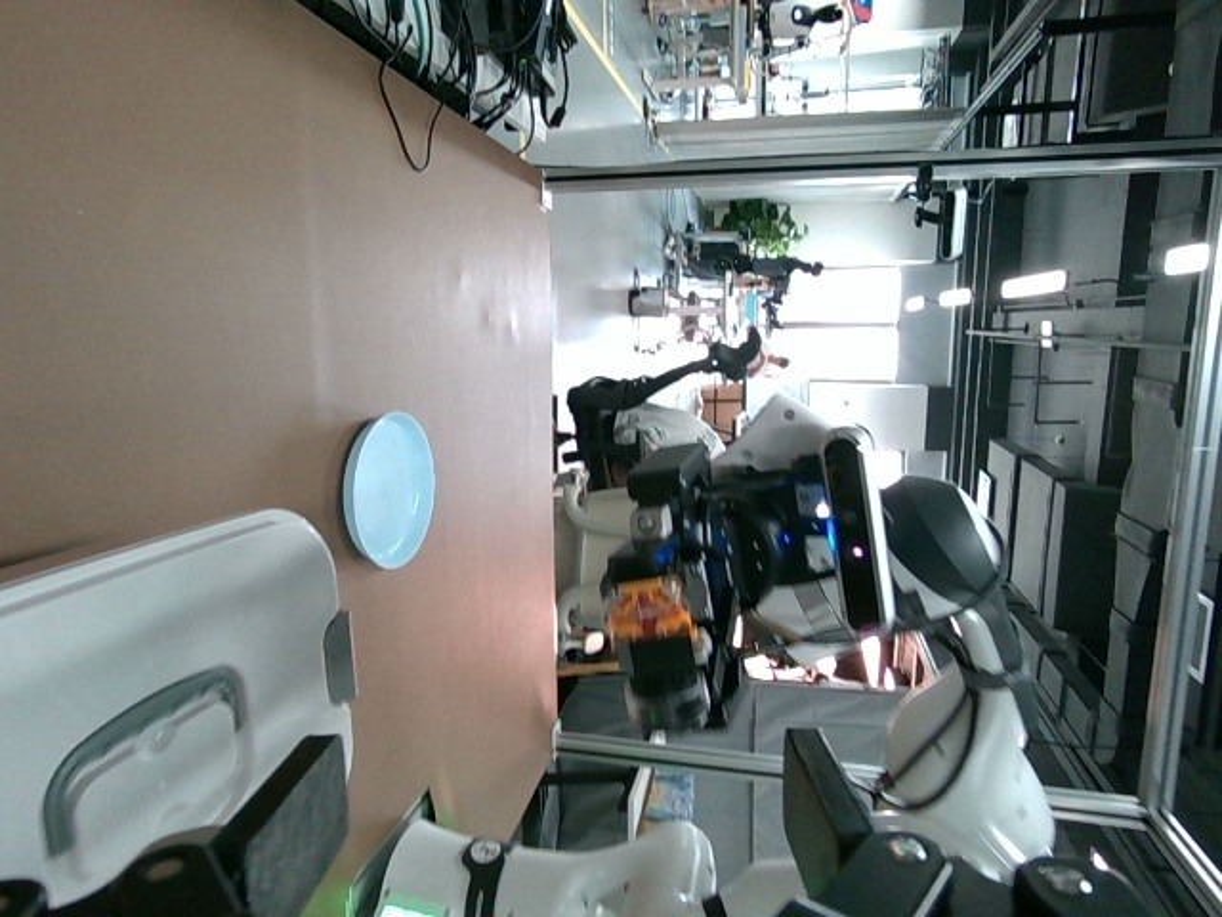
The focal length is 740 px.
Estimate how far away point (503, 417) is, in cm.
127.7
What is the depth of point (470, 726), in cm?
117.4
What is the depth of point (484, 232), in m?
1.176
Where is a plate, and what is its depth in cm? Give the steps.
Pixel: (388, 476)
Endpoints: (389, 413), (389, 568)
Apparent span = 568 - 413 = 155 px
True span ≈ 18.5 cm
Depth = focal length × true span / apparent span = 740 × 18.5 / 155 = 88.3 cm
